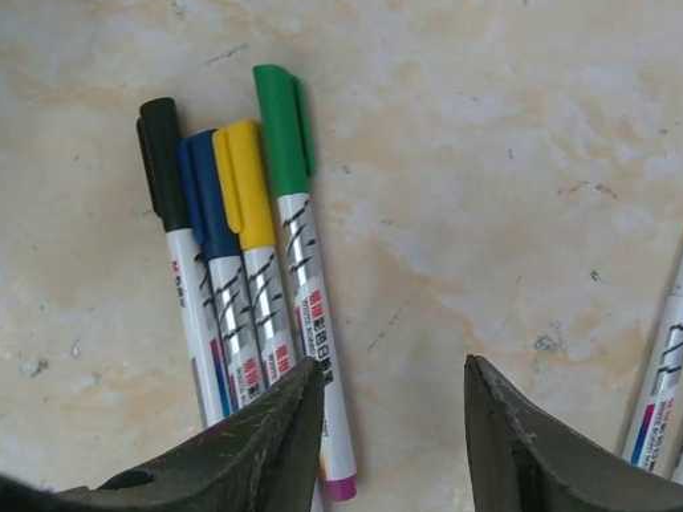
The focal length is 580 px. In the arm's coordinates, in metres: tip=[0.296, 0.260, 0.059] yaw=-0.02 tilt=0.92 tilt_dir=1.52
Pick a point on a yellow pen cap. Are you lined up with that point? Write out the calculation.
Yellow pen cap: pixel (235, 139)
Spot straight below the gripper: (391, 357)
Offset right in the image: about -0.049 m
Offset up in the image: about 0.069 m
Image right, in the arm's axes = (cos(yaw), sin(yaw)) = (cos(-0.02), sin(-0.02)) = (1.000, -0.020)
Image up, in the arm's axes = (-sin(yaw), cos(yaw)) = (0.020, 1.000)
Move = offset right * image right + offset up * image up = -0.049 * (1.000, -0.020) + 0.069 * (0.020, 1.000) = (-0.048, 0.070) m
Goal = tip + move = (0.296, 0.260) + (-0.048, 0.070) = (0.248, 0.330) m
Distance to move = sqrt((-0.048)^2 + 0.070^2) = 0.085 m
Lined up (within 0.02 m)? 0.085 >= 0.02, so no
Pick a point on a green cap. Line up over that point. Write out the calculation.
Green cap: pixel (291, 153)
Spot straight below the gripper: (391, 357)
Offset right in the image: about -0.032 m
Offset up in the image: about 0.065 m
Image right, in the arm's axes = (cos(yaw), sin(yaw)) = (cos(-0.02), sin(-0.02)) = (1.000, -0.020)
Image up, in the arm's axes = (-sin(yaw), cos(yaw)) = (0.020, 1.000)
Move = offset right * image right + offset up * image up = -0.032 * (1.000, -0.020) + 0.065 * (0.020, 1.000) = (-0.031, 0.066) m
Goal = tip + move = (0.296, 0.260) + (-0.031, 0.066) = (0.265, 0.326) m
Distance to move = sqrt((-0.031)^2 + 0.066^2) = 0.073 m
Lined up to begin with (within 0.02 m)? 0.073 >= 0.02, so no
